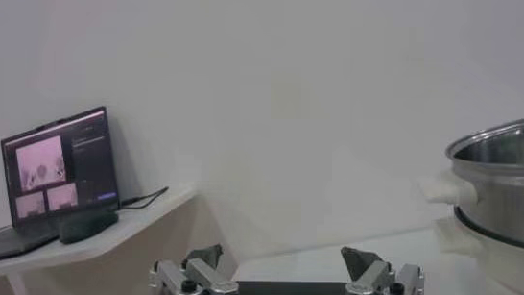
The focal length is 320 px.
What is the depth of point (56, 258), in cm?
47.6
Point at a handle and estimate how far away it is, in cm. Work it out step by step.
Location: (446, 189)
Endpoints: (419, 186), (474, 186)
Size in the image = 474 - 419 = 55 px
Real size ~ 5.8 cm
Depth = focal length * real size / size in the image = 320 * 5.8 / 55 = 33.7 cm
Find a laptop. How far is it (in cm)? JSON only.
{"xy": [58, 156], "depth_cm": 81.1}
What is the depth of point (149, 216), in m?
0.587
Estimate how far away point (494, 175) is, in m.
0.281
